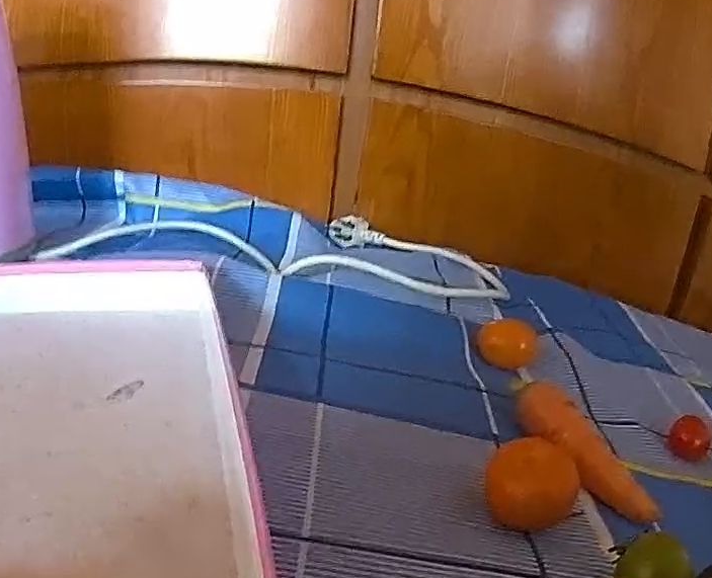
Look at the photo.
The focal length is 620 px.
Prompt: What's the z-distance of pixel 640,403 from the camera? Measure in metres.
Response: Approximately 0.408 metres.

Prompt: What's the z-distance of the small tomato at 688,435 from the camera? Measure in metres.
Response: Approximately 0.346 metres.

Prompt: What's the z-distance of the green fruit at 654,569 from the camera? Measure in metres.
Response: Approximately 0.198 metres.

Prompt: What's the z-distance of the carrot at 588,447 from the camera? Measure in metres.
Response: Approximately 0.291 metres.

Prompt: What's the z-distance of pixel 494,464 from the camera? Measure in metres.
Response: Approximately 0.246 metres.

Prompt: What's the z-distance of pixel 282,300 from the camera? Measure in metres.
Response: Approximately 0.409 metres.

